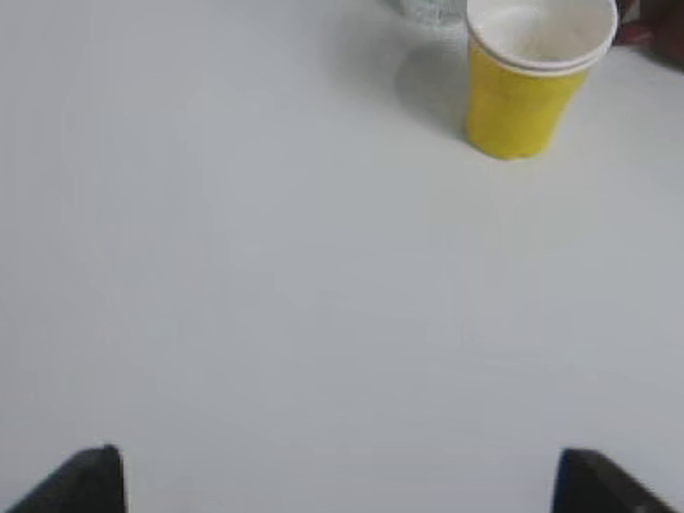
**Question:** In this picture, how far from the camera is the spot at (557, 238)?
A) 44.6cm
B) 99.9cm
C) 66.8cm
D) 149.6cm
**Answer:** A) 44.6cm

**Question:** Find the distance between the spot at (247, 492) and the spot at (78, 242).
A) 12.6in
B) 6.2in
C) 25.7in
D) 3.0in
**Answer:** B) 6.2in

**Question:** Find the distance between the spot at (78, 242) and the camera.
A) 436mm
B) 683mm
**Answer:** A) 436mm

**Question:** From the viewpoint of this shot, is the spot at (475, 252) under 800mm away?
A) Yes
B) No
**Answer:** A) Yes

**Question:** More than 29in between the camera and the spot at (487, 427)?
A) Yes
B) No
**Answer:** B) No

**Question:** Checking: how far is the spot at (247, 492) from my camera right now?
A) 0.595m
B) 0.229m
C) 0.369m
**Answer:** C) 0.369m

